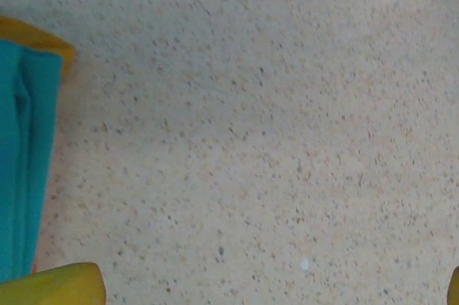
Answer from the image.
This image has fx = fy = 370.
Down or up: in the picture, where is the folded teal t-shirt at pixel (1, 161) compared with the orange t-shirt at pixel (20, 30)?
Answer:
down
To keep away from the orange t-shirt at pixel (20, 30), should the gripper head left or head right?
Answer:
right
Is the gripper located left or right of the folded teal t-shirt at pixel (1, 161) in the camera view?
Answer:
right
